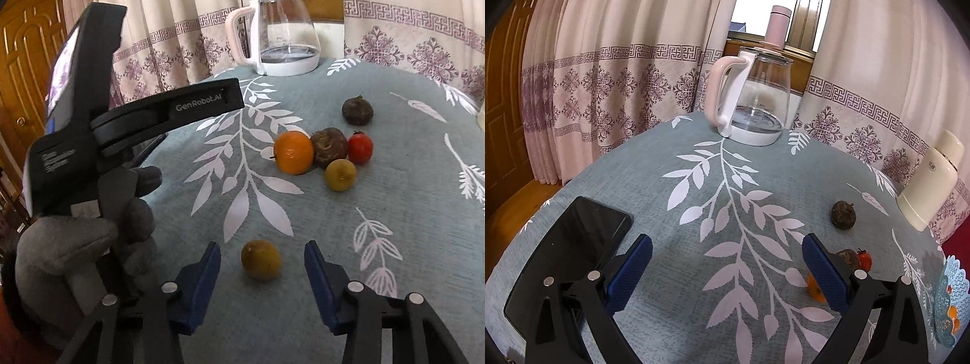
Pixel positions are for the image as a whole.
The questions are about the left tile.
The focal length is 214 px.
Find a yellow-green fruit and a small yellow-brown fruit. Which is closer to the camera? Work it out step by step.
Yellow-green fruit: at (340, 174), depth ≈ 16.6 cm
Small yellow-brown fruit: at (261, 260), depth ≈ 12.7 cm
Compare the depths: 12.7 < 16.6
Answer: small yellow-brown fruit
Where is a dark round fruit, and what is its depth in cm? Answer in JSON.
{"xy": [358, 110], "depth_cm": 22.9}
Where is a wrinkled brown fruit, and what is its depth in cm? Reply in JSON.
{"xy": [329, 147], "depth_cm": 18.7}
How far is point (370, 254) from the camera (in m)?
0.13
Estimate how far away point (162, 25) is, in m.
0.56
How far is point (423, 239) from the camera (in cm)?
13.0
